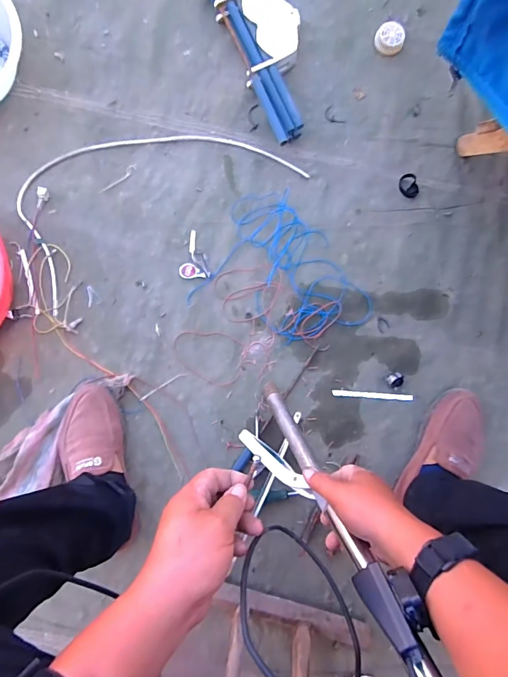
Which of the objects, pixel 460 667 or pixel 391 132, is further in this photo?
pixel 391 132

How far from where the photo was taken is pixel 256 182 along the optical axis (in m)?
0.732

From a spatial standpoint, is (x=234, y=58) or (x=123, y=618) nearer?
(x=123, y=618)

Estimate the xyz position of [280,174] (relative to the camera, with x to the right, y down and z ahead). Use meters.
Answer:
(0.047, -0.289, 0.732)

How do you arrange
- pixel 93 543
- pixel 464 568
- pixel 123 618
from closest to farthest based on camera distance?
pixel 123 618 < pixel 464 568 < pixel 93 543

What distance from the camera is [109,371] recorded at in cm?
69.4

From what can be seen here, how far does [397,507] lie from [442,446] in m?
0.295

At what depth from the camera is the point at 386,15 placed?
2.451ft

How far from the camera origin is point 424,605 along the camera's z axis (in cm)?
34.2

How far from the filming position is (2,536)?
408 mm

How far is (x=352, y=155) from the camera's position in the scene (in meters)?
0.743

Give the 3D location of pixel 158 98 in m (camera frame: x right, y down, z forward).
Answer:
(-0.168, -0.423, 0.732)

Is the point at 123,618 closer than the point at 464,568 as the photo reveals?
Yes

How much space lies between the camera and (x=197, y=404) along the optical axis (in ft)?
2.313

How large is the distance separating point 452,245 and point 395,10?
1.442 feet

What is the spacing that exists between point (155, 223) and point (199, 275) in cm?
11.8

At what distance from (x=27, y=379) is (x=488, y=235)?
0.823 m

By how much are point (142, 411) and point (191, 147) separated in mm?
463

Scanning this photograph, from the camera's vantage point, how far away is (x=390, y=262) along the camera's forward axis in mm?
726

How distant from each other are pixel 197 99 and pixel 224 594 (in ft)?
2.742

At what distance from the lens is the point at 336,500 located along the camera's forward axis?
0.447 meters

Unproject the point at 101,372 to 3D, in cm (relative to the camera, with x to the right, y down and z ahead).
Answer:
(-25.6, 5.8, 69.8)

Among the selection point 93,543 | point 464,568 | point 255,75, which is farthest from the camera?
point 255,75
